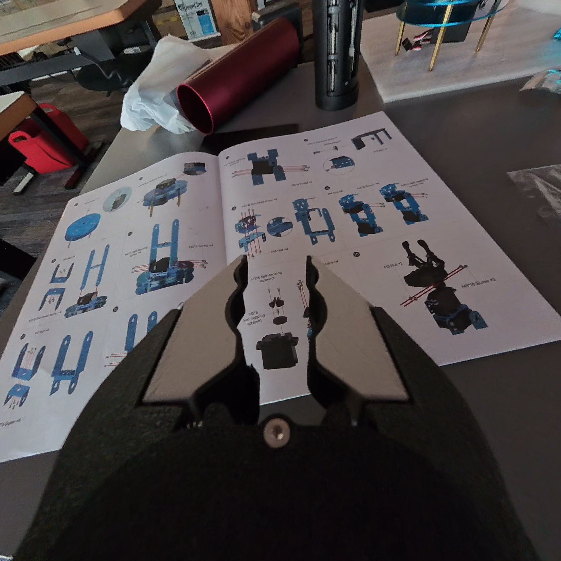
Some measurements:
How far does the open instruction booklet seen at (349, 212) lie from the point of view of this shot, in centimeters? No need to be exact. 22 centimeters.
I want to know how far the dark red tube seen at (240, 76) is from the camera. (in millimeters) 309 millimeters.
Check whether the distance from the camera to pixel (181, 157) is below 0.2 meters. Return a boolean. False
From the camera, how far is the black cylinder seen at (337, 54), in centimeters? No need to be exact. 26 centimeters.
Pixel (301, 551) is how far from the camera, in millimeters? 37 millimeters.
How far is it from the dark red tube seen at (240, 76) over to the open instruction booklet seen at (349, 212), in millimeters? 254 millimeters.
